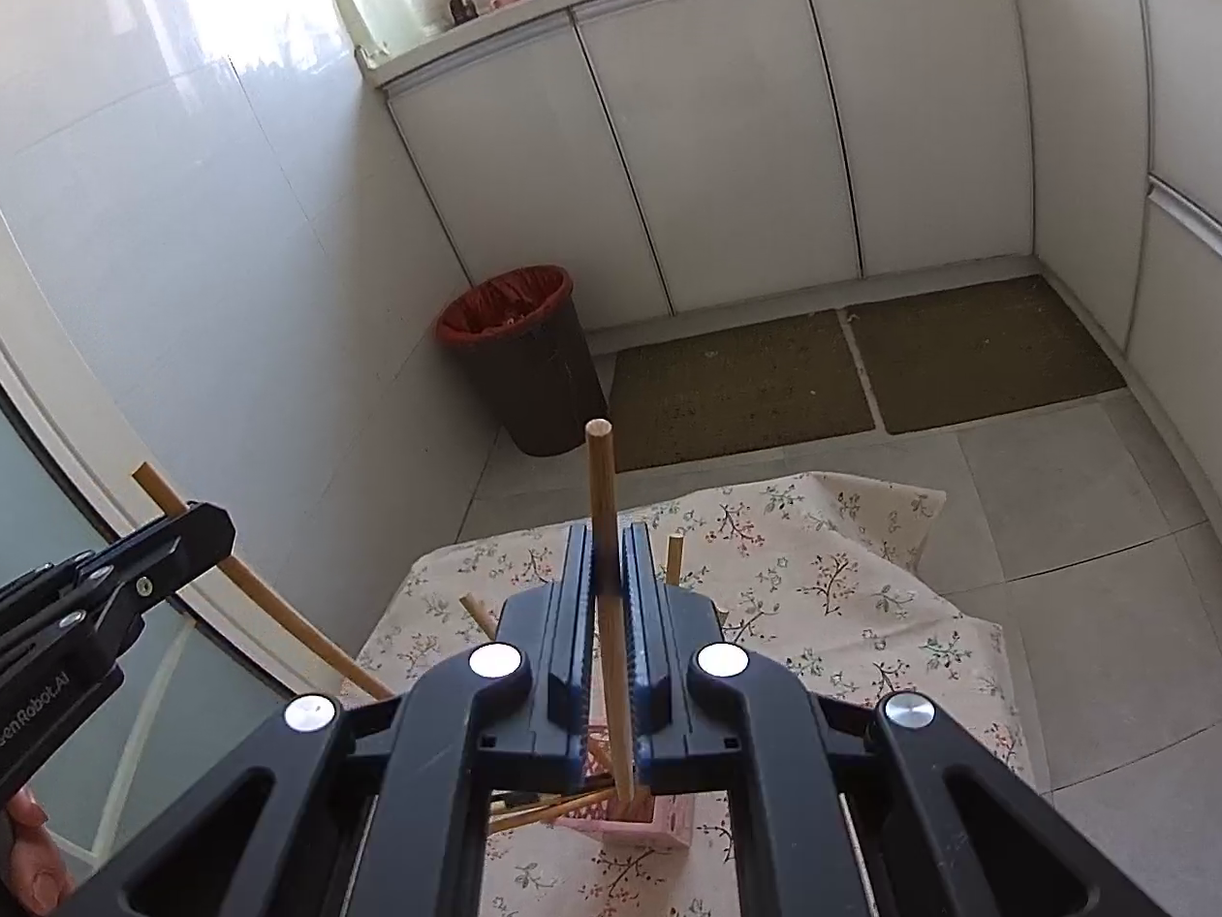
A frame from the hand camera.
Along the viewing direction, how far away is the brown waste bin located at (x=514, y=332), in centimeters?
The brown waste bin located at (x=514, y=332) appears at a camera distance of 97.2 centimeters.
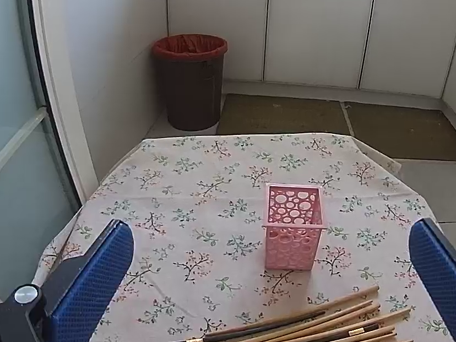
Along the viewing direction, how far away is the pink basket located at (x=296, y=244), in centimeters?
The pink basket located at (x=296, y=244) appears at a camera distance of 42.4 centimeters.
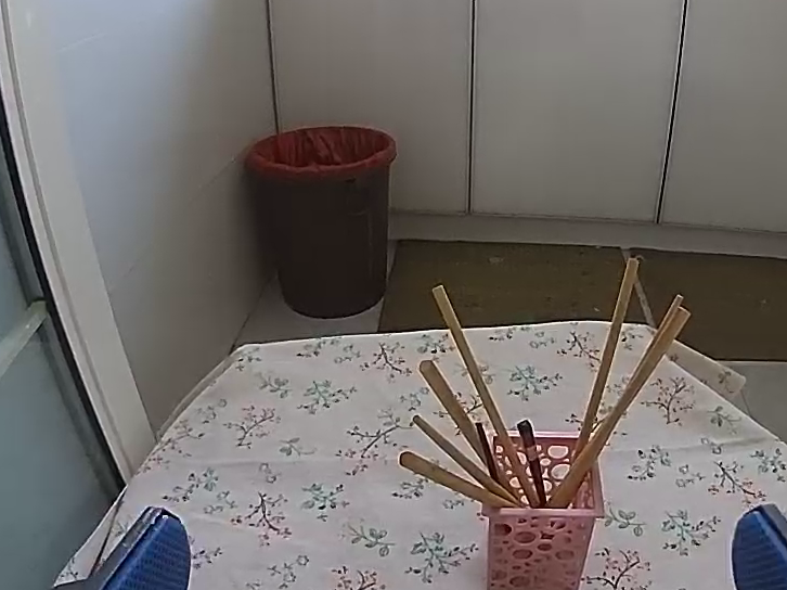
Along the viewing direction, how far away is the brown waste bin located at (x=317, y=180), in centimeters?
The brown waste bin located at (x=317, y=180) appears at a camera distance of 105.8 centimeters.
